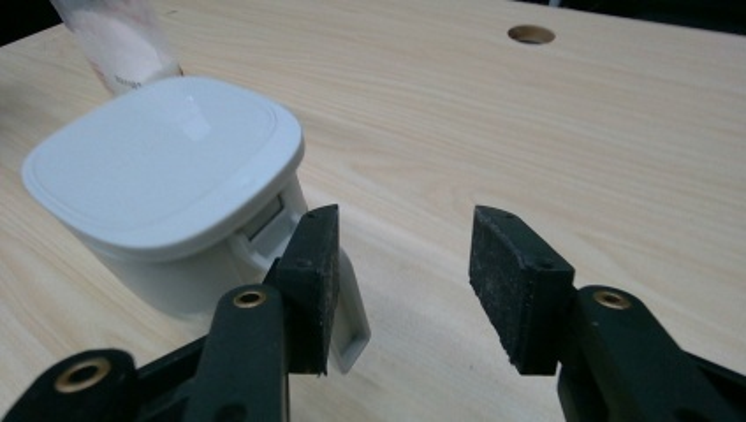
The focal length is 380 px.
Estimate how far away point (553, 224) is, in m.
0.24
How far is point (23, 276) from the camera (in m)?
0.23
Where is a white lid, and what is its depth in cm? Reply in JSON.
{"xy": [152, 174], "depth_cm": 11.5}
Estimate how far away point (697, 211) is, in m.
0.24
